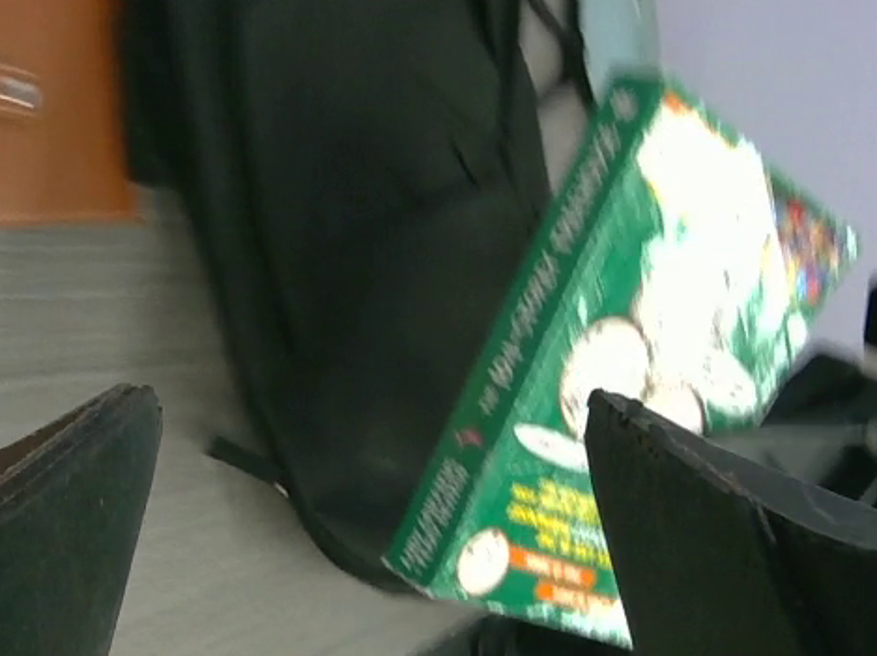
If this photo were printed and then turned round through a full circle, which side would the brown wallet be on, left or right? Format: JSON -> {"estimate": "left"}
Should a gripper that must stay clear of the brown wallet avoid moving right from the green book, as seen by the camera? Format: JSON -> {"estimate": "no"}
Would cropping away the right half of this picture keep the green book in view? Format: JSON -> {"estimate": "no"}
